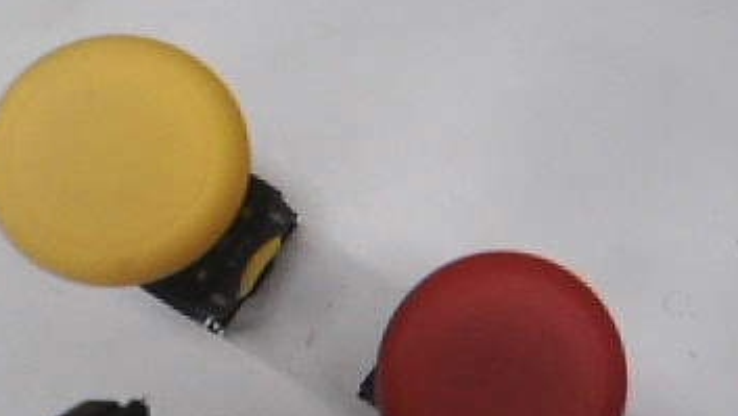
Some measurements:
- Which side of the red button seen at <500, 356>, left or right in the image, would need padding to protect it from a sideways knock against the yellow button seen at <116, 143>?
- Left
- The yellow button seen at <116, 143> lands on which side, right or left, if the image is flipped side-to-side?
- Right
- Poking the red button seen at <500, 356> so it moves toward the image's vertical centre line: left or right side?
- Right
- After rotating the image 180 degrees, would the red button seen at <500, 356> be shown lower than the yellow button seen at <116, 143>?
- No
